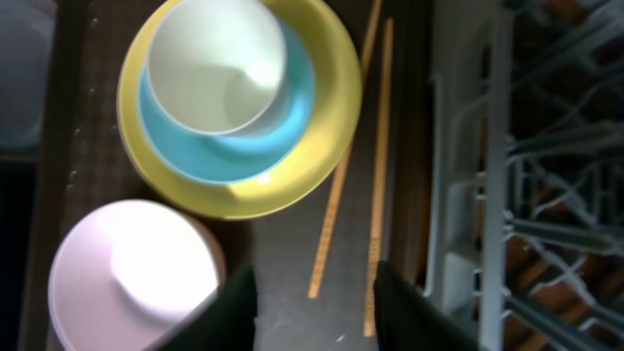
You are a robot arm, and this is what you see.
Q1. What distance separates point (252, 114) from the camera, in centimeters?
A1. Estimated at 16.7 centimeters.

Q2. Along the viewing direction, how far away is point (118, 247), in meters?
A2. Point (118, 247) sits about 0.246 meters away.

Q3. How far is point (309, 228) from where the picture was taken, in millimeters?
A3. 245 millimeters.

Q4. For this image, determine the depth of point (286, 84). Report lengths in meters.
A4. Approximately 0.172 meters.

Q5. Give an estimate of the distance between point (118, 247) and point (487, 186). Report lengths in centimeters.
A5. Approximately 25.8 centimeters.

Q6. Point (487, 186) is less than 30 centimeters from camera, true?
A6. yep

